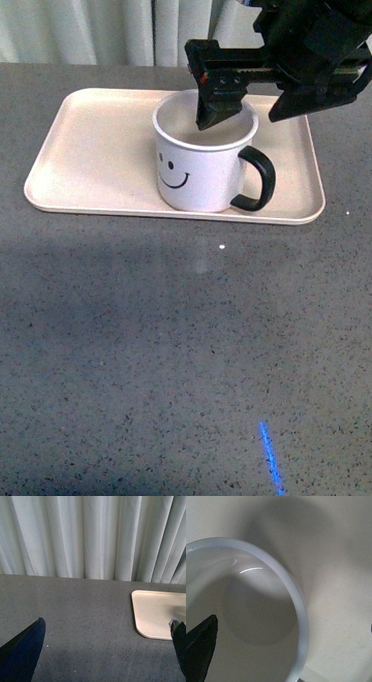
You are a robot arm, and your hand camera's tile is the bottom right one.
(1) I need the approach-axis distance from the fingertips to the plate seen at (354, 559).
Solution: About 0.076 m.
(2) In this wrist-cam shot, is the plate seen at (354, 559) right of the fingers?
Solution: Yes.
